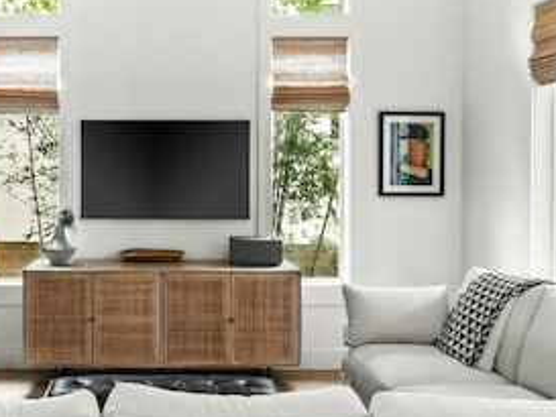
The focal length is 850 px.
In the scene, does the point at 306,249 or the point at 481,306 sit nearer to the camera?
the point at 481,306

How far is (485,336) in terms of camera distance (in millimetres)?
4085

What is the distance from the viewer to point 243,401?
6.23 feet

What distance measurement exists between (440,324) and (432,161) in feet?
5.67

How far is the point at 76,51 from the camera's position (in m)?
5.58

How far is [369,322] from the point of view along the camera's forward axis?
4484mm

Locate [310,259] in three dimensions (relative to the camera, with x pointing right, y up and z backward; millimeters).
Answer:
(214, -350, -6007)

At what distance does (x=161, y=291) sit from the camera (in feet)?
17.3

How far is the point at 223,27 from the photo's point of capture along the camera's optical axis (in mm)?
5712

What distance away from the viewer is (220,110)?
18.9ft

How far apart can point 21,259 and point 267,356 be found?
1825mm

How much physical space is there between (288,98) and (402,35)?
90cm

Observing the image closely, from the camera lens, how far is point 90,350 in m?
5.21

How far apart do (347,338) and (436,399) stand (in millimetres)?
2726

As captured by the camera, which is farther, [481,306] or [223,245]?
[223,245]

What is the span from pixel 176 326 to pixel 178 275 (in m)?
0.32

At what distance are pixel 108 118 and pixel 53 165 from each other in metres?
0.52

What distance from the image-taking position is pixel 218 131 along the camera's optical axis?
5.71 metres

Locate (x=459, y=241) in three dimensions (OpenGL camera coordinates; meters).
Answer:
(1.22, -0.22, -6.05)

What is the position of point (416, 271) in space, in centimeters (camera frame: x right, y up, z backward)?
(93, -43, -602)

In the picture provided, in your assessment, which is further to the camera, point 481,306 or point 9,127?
point 9,127
